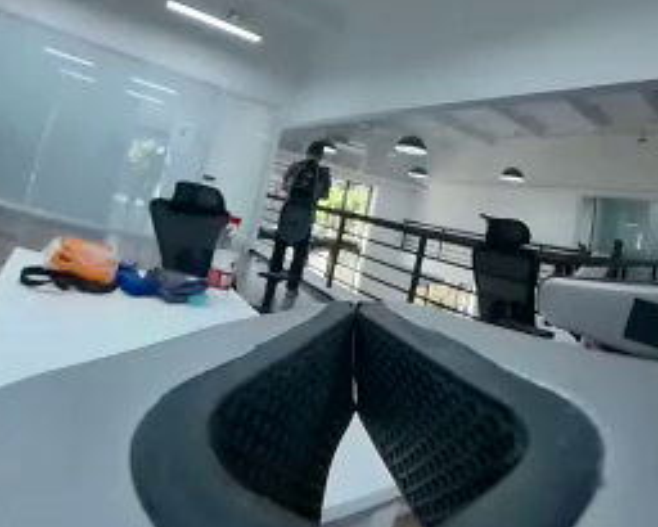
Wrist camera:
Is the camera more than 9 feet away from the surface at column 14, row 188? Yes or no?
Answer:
Yes
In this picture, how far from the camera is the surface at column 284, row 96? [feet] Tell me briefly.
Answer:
Approximately 19.1 feet.
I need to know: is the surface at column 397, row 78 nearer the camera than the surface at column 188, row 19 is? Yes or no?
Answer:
Yes
